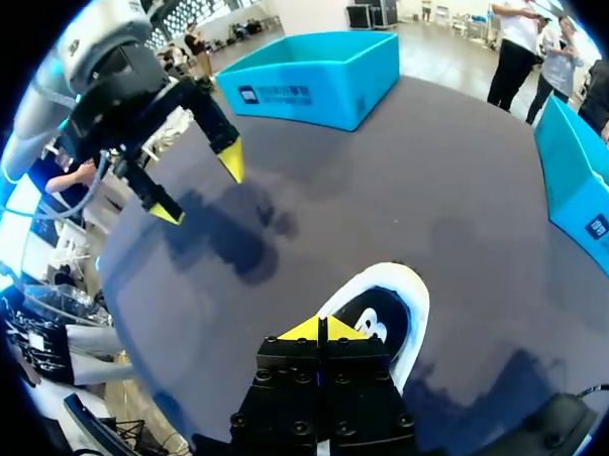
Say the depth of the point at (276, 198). I'd estimate 33.2 centimetres.
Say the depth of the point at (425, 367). I'd estimate 17.0 centimetres.
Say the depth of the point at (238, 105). I'd estimate 47.1 centimetres.
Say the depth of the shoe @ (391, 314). I'd estimate 14.0 centimetres.
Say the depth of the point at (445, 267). I'd estimate 21.4 centimetres.
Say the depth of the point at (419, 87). I'd estimate 39.9 centimetres.
